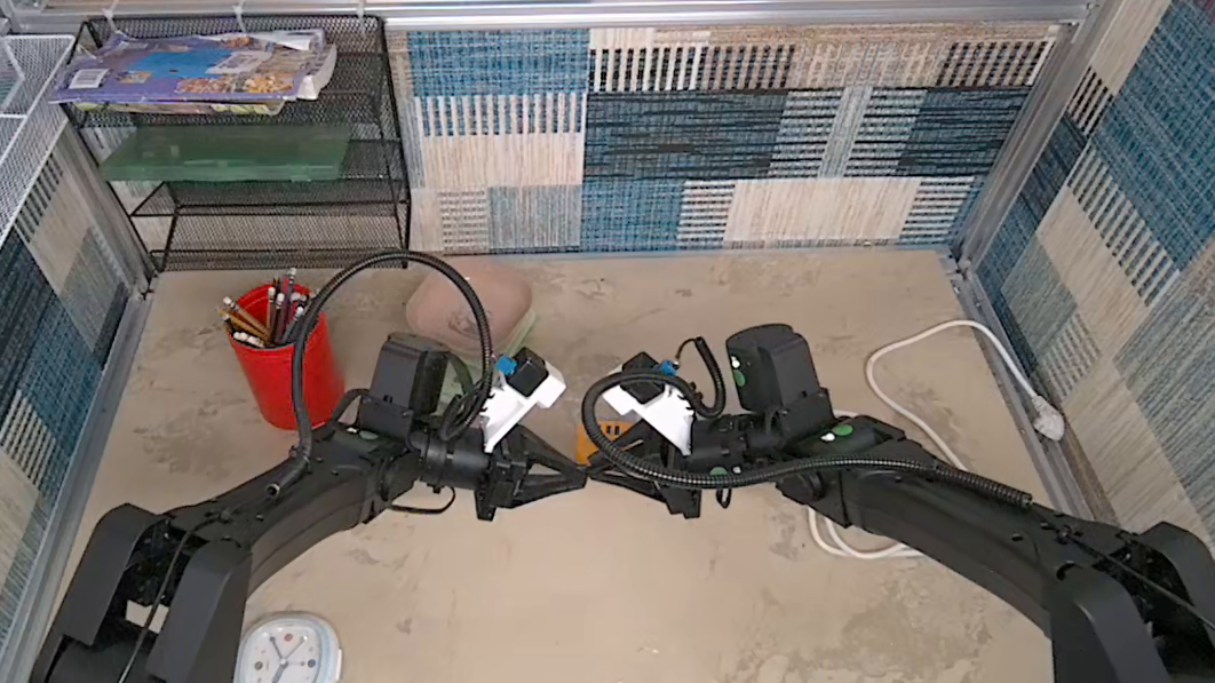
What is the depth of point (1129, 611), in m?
0.454
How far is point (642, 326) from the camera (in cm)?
117.3
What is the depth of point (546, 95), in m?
1.081
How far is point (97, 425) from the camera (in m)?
1.124
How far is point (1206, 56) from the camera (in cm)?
83.5
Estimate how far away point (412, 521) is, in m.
0.982
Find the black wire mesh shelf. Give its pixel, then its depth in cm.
(322, 177), 95.1 cm
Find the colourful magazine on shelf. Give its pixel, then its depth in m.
(256, 72), 0.830 m
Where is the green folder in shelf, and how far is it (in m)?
(152, 152), 1.008 m
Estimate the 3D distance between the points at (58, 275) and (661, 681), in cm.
85.5
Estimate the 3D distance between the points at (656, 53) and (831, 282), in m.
0.422
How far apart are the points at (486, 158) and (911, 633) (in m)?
0.748
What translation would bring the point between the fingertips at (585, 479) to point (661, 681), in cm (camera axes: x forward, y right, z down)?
4.7, 8.0, 20.9
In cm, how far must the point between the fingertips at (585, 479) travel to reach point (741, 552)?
24.7
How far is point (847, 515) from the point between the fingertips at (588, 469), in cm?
25.2
